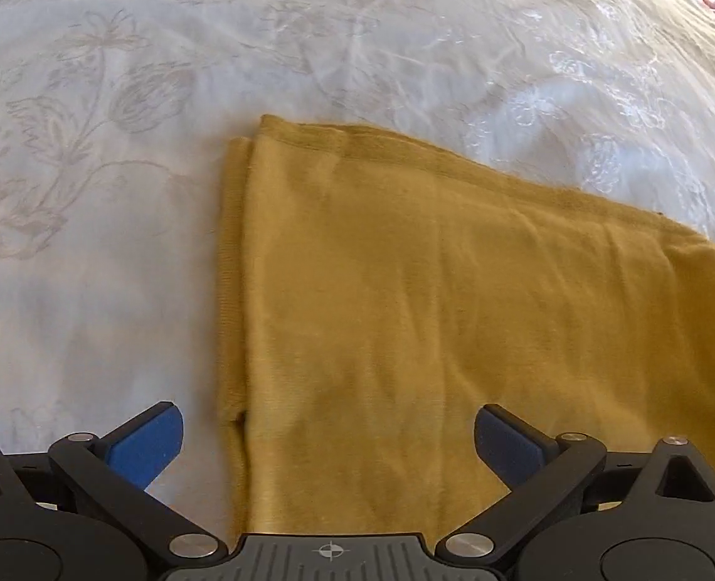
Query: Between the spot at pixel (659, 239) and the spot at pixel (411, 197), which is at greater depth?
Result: The spot at pixel (659, 239)
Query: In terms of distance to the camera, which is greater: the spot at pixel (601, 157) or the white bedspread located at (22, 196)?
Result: The spot at pixel (601, 157)
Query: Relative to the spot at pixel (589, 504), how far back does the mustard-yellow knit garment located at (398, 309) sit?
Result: Around 13.9 cm
